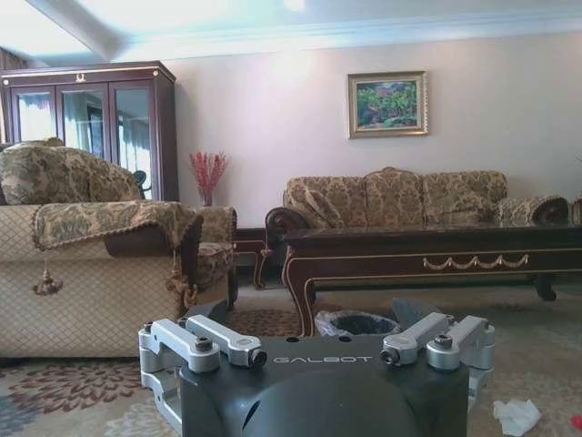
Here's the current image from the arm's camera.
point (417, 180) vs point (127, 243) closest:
point (127, 243)
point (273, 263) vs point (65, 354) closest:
point (65, 354)
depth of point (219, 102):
3.70 m
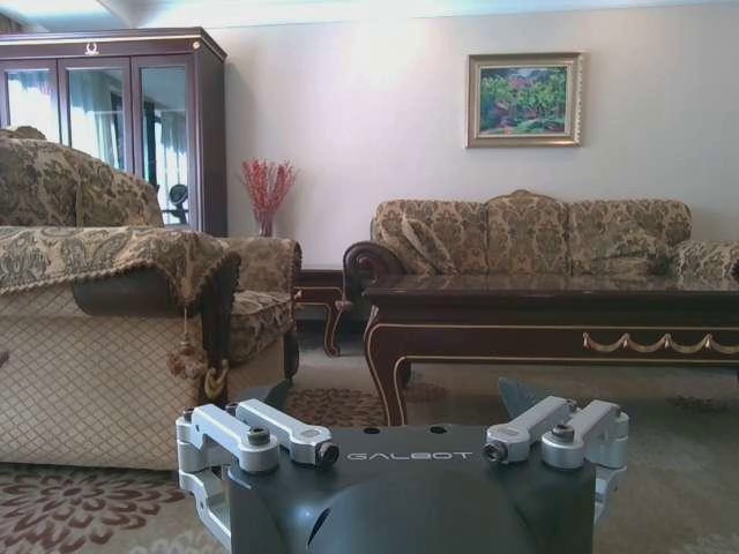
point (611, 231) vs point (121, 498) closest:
point (121, 498)
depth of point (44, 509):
1.07 m
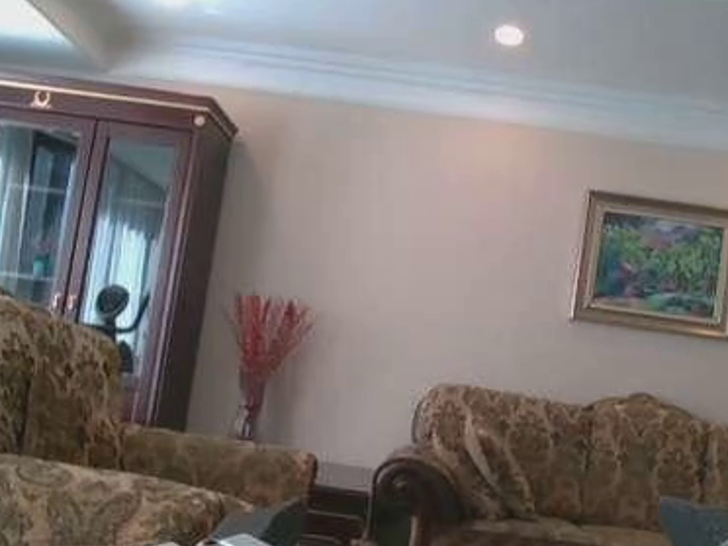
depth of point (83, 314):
3.51 m
